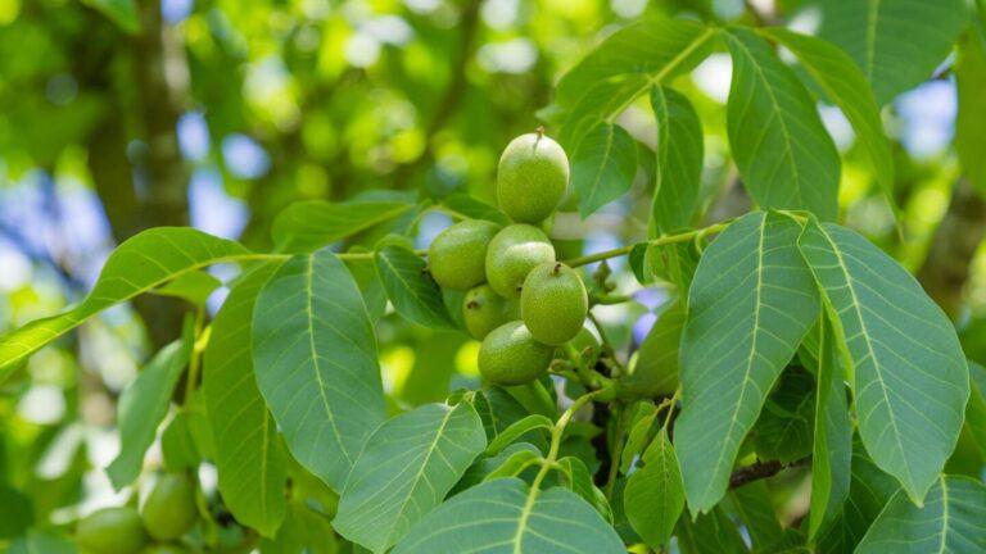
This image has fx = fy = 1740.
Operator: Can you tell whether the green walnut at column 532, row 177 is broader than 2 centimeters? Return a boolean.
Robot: true
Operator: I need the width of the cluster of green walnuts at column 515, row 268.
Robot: 7.8 centimeters
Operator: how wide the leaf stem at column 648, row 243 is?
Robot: 0.3 centimeters
